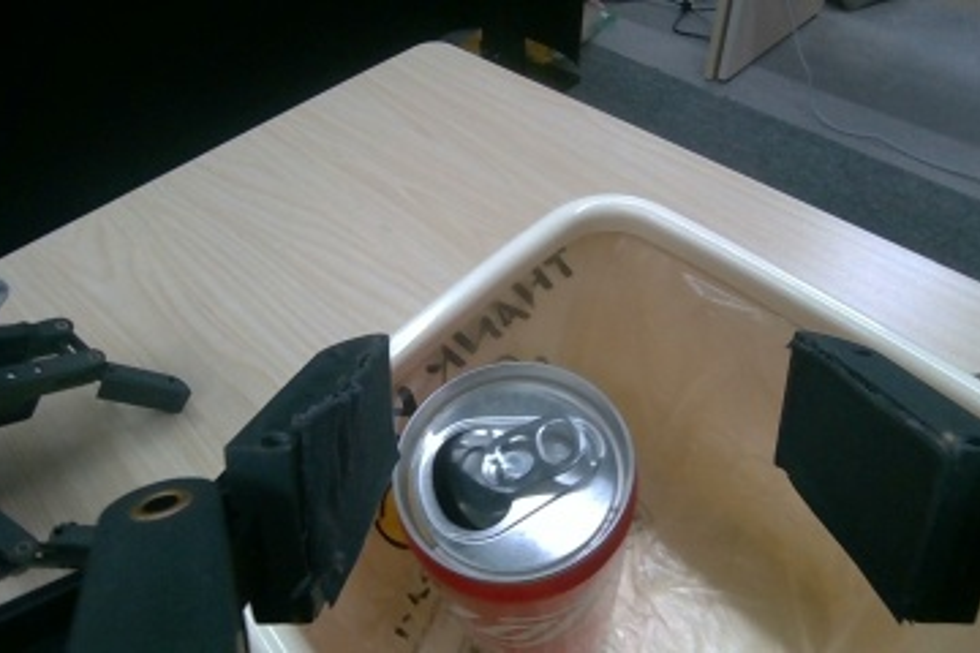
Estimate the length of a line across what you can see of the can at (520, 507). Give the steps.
True size: about 5.0 cm
Edges: (398, 507), (632, 507)
Size in pixels = 632 - 398 = 234 px
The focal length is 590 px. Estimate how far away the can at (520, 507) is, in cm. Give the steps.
Distance from the camera = focal length * true size / size in pixels = 590 * 5.0 / 234 = 12.6 cm
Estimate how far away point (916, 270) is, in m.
0.366
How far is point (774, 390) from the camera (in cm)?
19.5
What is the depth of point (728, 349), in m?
0.196
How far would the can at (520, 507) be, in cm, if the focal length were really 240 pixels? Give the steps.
Distance from the camera = focal length * true size / size in pixels = 240 * 5.0 / 234 = 5.1 cm
